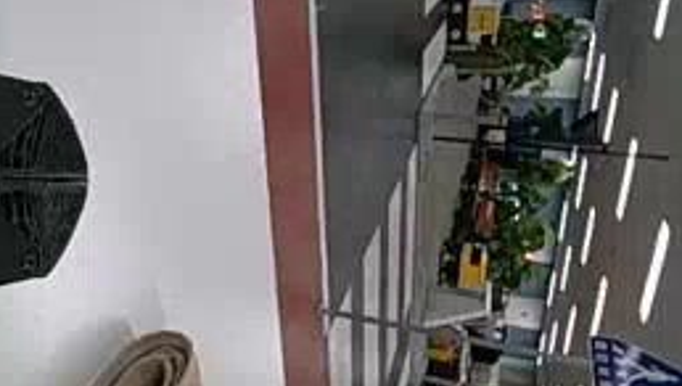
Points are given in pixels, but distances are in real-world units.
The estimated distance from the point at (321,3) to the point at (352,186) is 1.51 m.
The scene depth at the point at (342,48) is 3.65 m.
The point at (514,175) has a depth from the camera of 13.60 m.
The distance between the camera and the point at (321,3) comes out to 3.20 m.
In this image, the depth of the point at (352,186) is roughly 4.30 m.
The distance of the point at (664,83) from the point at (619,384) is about 5.51 m.
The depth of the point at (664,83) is 7.38 m.
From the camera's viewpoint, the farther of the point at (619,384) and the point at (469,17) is the point at (469,17).
